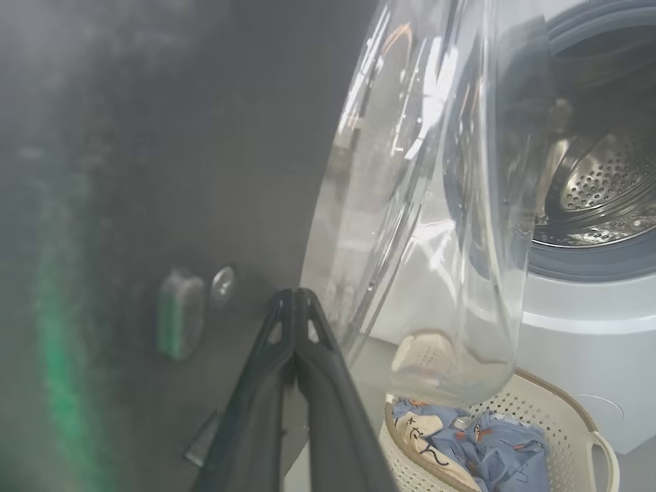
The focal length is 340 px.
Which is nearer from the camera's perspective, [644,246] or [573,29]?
[573,29]

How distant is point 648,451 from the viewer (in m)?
0.53

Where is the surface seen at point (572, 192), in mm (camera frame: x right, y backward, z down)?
(317, -460, -70)

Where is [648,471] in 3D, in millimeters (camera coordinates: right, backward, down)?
(499, -543, 352)

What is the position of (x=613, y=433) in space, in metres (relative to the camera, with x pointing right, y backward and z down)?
(0.438, -0.542, 0.288)

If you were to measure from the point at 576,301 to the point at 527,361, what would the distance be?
0.387 ft

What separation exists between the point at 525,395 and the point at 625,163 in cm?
35.7

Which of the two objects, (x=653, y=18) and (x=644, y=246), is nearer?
(x=653, y=18)

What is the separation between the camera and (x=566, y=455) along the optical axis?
0.50m

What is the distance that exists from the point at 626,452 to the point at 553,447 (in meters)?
0.15

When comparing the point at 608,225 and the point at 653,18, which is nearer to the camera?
the point at 653,18

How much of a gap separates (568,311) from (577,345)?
5.3 centimetres

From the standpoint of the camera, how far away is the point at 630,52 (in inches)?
13.70

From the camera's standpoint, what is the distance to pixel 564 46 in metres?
0.35

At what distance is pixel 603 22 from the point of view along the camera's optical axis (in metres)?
0.33

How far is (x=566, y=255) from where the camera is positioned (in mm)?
473

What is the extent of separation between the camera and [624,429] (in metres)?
0.53

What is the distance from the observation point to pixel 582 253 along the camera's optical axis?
466 millimetres

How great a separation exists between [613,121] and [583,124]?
29 mm

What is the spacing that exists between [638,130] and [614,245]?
143 mm

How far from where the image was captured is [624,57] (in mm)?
353
